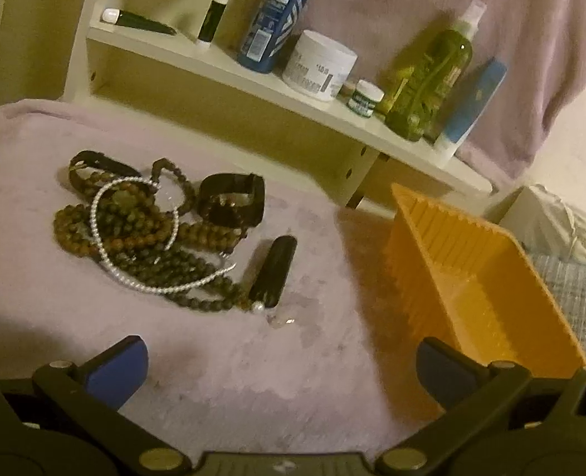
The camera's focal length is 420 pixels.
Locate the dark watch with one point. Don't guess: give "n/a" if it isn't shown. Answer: (x=233, y=204)
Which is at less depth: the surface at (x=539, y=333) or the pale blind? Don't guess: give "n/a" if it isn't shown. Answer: n/a
